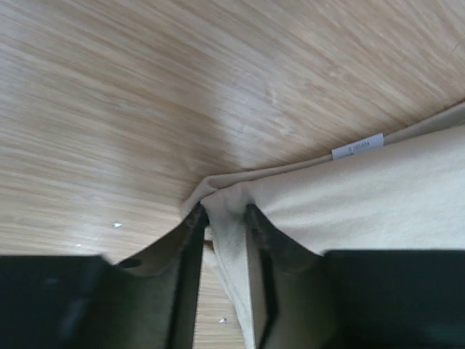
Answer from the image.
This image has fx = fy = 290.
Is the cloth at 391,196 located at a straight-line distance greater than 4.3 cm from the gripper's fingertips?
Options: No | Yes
Yes
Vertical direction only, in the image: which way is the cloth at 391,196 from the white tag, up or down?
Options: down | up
down
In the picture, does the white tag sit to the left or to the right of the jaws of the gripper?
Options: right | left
right
